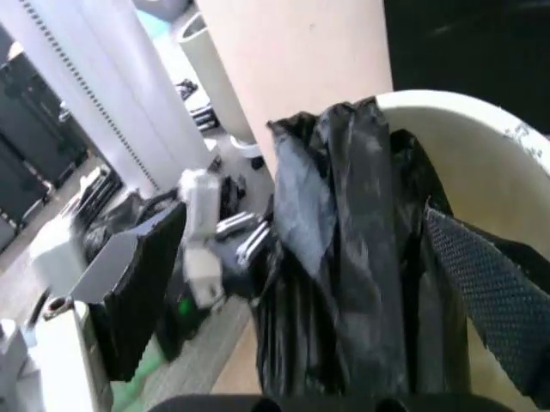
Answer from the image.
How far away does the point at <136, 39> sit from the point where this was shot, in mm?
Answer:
1039 mm.
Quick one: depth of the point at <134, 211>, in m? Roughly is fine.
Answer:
1.05 m.
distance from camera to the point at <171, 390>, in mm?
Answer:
783 mm.
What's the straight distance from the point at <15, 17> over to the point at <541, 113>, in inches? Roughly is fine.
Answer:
49 in.
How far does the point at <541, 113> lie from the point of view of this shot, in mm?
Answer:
313 mm.
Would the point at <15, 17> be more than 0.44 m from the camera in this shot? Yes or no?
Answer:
Yes.
